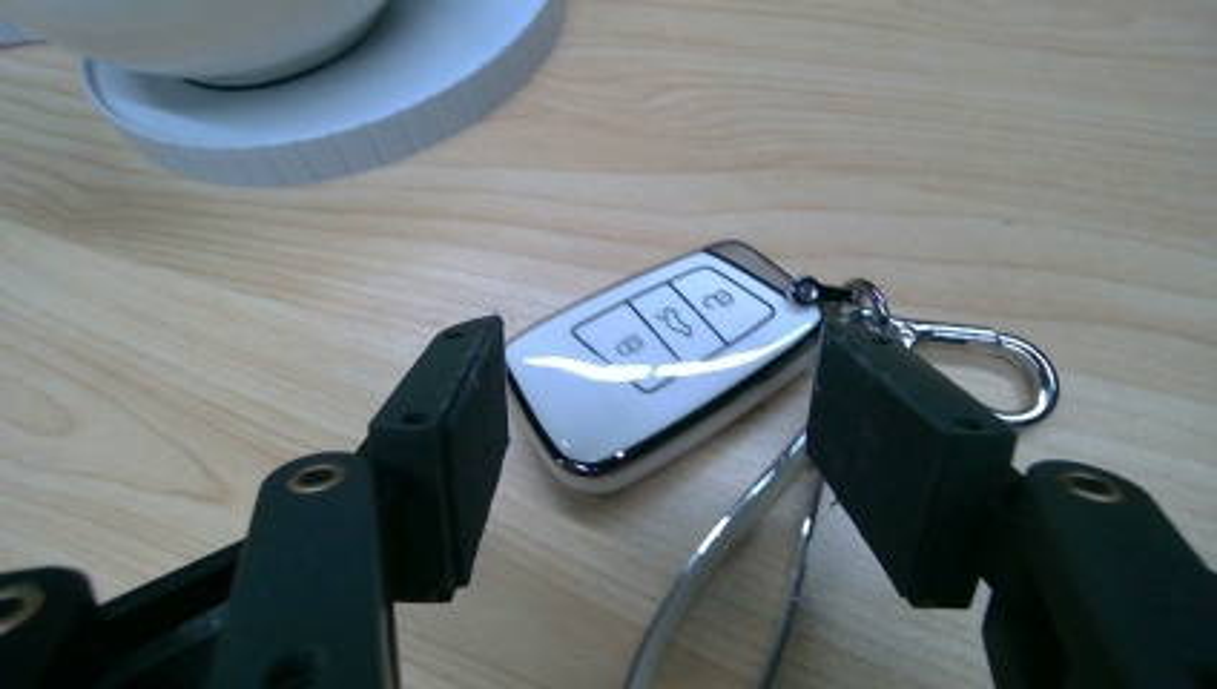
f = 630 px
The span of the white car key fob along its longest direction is 6.0 cm.
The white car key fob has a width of 3.9 cm.
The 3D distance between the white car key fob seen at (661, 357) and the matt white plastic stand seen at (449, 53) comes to 13.1 cm.
